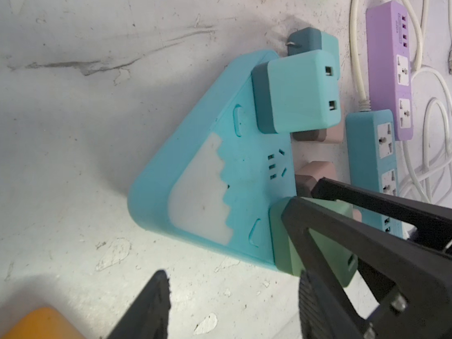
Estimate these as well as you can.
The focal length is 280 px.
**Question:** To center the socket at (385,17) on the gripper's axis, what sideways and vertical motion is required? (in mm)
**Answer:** 179 mm right / 52 mm up.

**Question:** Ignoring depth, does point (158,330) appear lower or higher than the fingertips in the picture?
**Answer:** Lower.

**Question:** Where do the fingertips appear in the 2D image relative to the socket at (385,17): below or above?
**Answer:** Below.

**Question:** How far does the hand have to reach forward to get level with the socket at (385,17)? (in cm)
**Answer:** Approx. 29.1 cm.

